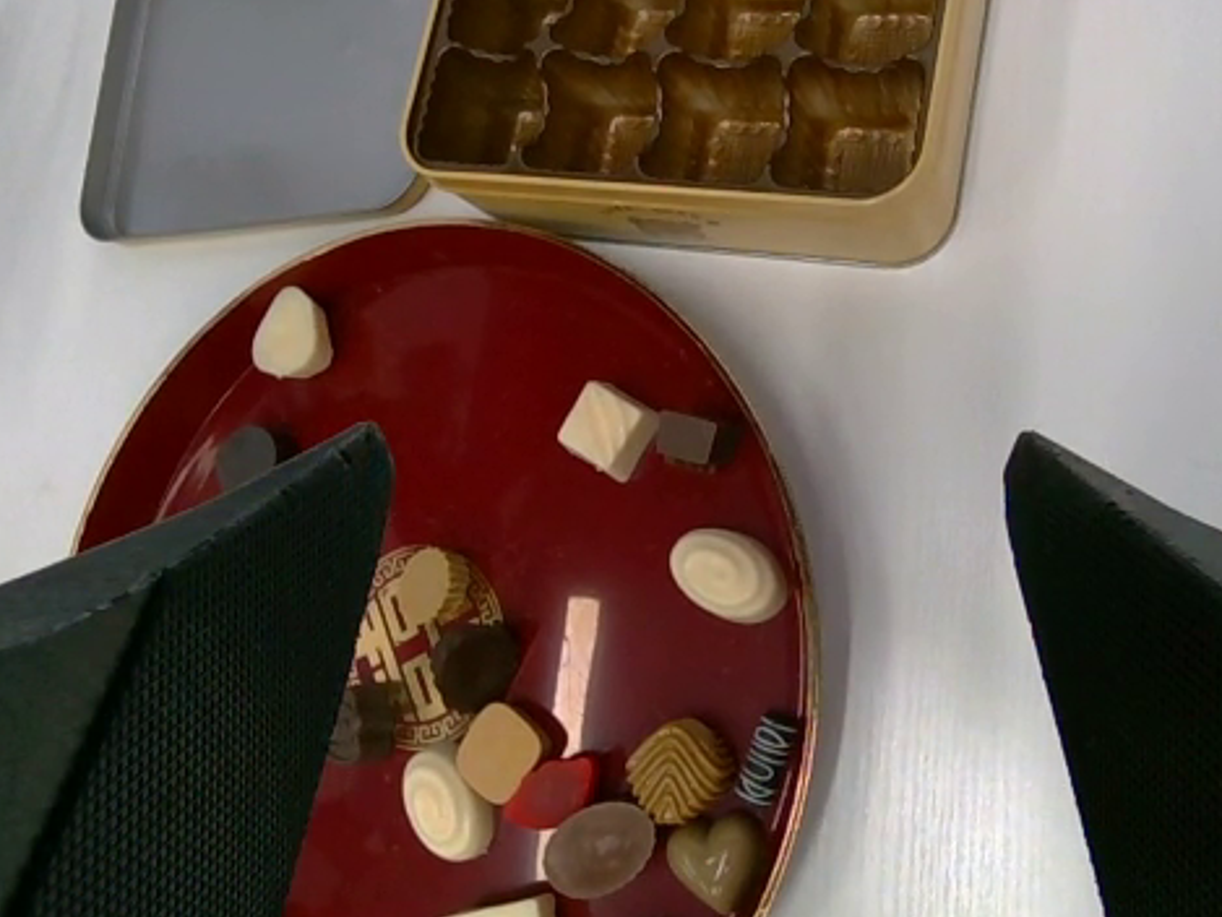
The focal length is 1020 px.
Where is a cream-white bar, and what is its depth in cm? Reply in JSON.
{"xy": [608, 428], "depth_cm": 33.8}
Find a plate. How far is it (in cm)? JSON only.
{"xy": [475, 332], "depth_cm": 38.2}
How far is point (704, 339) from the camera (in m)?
0.353
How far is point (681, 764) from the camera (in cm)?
30.1
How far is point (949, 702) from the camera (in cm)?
30.0
